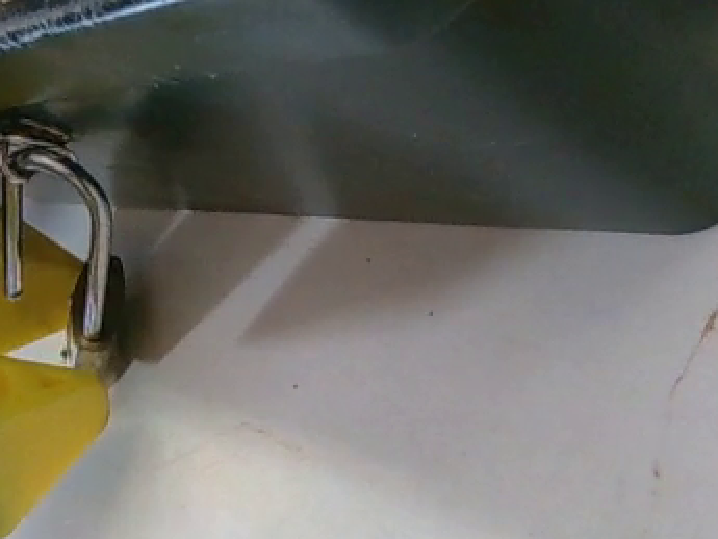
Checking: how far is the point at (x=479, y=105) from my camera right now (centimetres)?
9.0 centimeters.
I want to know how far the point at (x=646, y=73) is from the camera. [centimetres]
9.2 centimeters.
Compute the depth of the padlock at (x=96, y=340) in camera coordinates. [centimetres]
19.9 centimeters.
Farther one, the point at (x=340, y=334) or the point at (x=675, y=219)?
The point at (x=340, y=334).
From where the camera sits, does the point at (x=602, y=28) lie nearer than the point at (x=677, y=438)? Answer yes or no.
Yes.
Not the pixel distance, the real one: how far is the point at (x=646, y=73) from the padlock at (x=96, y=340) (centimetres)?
14.9 centimeters.
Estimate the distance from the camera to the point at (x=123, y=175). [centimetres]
18.5 centimeters.
